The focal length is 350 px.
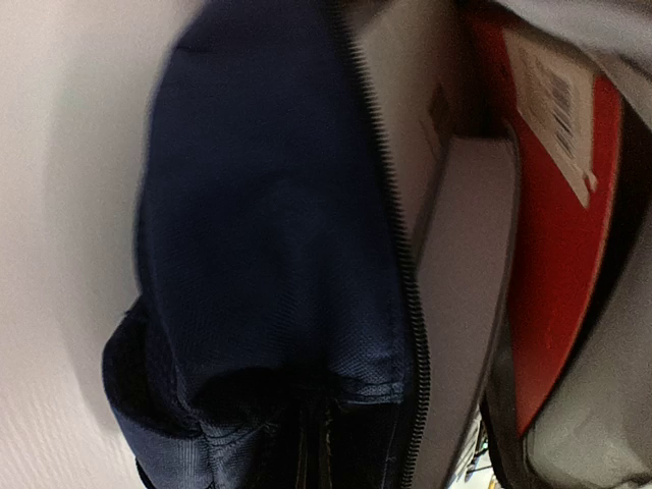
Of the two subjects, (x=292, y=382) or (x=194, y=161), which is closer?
(x=292, y=382)

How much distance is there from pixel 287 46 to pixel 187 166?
6.3 cm

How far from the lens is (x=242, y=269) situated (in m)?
0.117

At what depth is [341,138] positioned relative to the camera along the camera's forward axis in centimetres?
12.6

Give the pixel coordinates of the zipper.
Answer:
[402,255]

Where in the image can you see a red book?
(560, 224)

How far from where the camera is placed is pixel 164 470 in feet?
0.308

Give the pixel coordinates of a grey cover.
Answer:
[459,306]

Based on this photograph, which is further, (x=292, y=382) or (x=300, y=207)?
(x=300, y=207)

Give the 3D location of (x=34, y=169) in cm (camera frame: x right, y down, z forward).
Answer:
(-10.6, -2.6, 9.8)

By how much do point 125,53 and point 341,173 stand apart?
108mm

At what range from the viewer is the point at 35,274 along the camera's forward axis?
0.327ft

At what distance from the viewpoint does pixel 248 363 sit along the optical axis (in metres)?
0.104

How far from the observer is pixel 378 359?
100 mm

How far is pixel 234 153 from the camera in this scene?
12.5cm

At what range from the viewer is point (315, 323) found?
10.9 cm

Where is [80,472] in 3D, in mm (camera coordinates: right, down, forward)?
(-104, 103, 104)

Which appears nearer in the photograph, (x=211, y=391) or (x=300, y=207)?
(x=211, y=391)

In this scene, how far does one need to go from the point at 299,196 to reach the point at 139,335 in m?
0.077

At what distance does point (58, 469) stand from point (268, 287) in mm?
127
